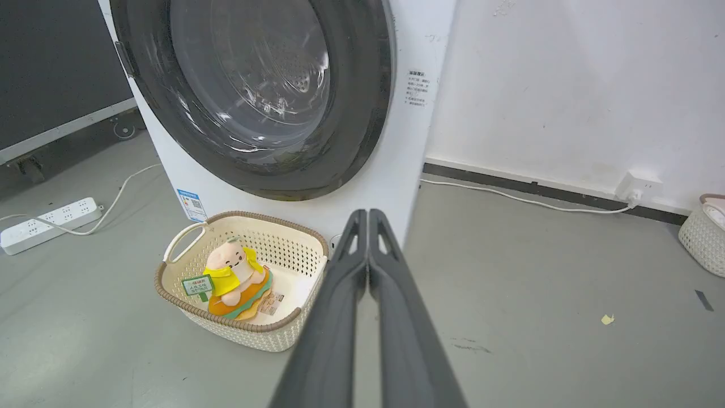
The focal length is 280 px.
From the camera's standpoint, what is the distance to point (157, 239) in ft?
2.507

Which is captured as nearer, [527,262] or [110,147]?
[527,262]

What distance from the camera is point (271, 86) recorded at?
50.9 centimetres

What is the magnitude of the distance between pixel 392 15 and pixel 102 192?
110.7cm

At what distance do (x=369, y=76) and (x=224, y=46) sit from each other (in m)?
0.317

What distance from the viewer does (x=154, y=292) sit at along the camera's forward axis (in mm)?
637

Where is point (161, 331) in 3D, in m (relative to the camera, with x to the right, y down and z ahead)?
(-0.416, 0.275, 0.566)

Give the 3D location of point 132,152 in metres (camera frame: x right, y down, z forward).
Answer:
(-0.944, -0.201, 1.125)

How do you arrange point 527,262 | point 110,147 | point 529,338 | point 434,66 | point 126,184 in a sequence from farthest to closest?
point 110,147
point 126,184
point 527,262
point 529,338
point 434,66

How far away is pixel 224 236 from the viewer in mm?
645

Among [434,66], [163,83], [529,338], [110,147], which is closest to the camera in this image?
[434,66]

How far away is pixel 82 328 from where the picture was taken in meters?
0.562

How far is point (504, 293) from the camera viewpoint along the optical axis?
2.225ft

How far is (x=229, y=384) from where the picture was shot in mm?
499

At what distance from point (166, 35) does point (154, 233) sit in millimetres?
556

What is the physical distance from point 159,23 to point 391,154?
1.449 feet

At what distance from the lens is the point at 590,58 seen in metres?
0.713

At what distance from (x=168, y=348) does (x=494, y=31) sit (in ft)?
3.567

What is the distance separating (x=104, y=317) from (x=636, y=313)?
48.62 inches

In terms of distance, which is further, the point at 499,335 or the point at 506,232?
the point at 506,232

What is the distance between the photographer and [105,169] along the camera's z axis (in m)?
1.029

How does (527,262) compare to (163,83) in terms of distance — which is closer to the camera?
(163,83)

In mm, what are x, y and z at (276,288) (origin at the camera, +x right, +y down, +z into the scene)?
(-197, 207, 651)
